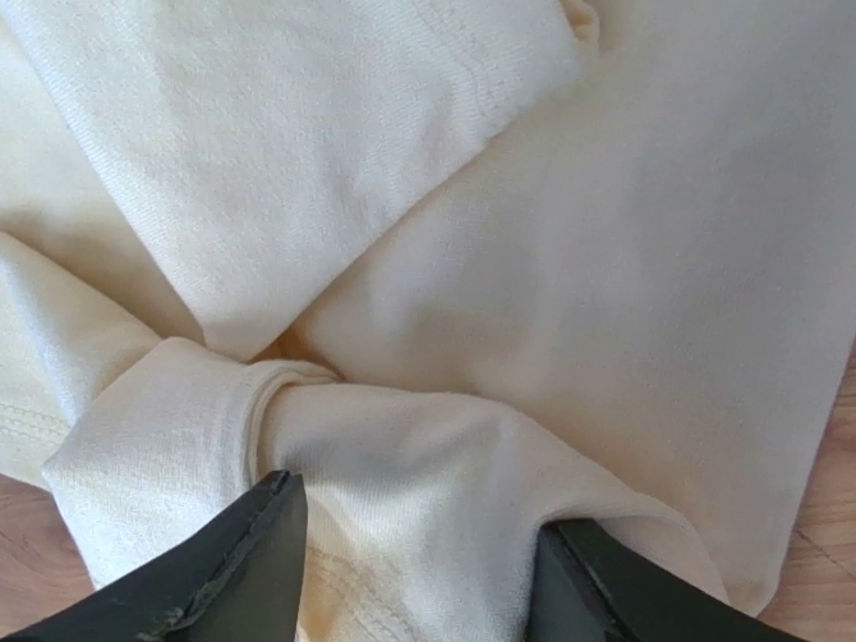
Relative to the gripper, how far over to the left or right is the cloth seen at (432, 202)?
Right by 0.5 centimeters
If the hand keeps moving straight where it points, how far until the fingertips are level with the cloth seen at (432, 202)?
3.9 centimeters
